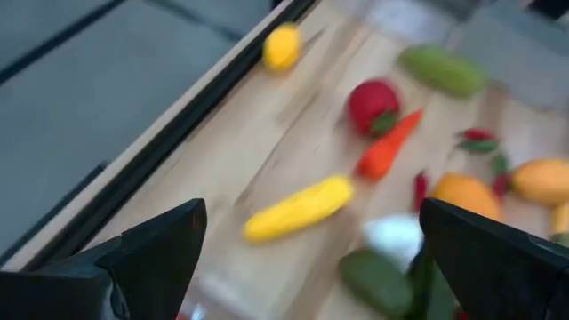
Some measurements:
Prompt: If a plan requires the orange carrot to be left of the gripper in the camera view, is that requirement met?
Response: No

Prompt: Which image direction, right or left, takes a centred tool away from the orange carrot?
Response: Left

